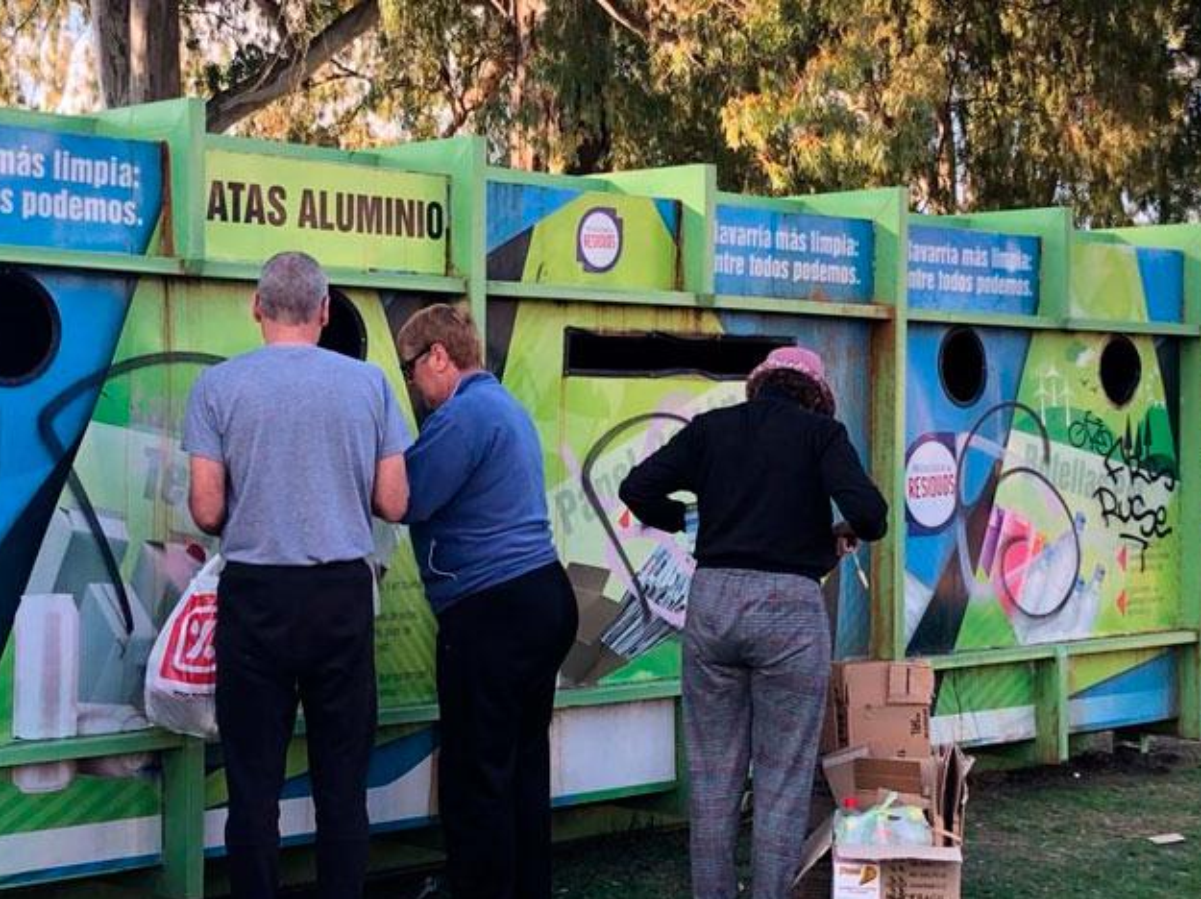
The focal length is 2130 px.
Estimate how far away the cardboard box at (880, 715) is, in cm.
641.0
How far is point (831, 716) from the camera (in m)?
6.46
